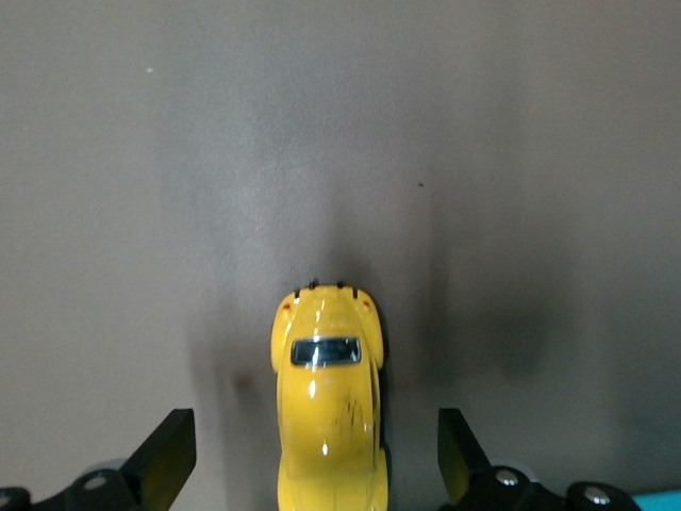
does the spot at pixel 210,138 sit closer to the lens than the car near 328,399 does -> no
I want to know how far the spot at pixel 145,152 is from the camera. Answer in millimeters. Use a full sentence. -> Relative to the camera, the spot at pixel 145,152 sits at a depth of 177 millimeters.
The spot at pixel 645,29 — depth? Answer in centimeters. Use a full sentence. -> The depth of the spot at pixel 645,29 is 17.2 centimeters.
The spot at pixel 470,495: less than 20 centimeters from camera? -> yes
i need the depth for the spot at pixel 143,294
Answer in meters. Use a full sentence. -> Measured from the camera, the spot at pixel 143,294 is 0.183 meters away.
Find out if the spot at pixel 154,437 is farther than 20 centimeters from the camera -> no
